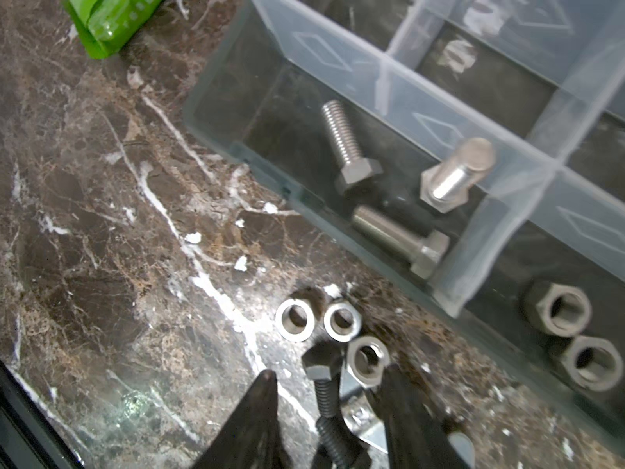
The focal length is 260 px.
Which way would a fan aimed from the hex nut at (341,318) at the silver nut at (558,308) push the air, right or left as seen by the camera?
right
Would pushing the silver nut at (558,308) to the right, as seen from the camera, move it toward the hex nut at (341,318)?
no
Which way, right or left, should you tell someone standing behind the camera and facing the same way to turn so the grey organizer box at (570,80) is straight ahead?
right
